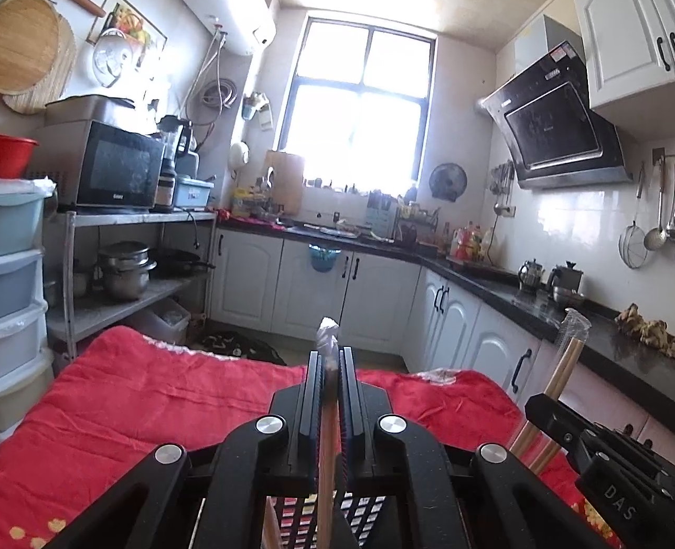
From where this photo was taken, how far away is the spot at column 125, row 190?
0.891 m.
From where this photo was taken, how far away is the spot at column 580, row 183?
1.149 m.
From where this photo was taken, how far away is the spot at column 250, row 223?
1.825 m.
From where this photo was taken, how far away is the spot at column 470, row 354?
1.068 m.
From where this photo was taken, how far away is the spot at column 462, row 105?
2.259 m.
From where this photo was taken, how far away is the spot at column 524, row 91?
1.192 m.
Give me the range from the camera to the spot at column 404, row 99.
2.343 m.
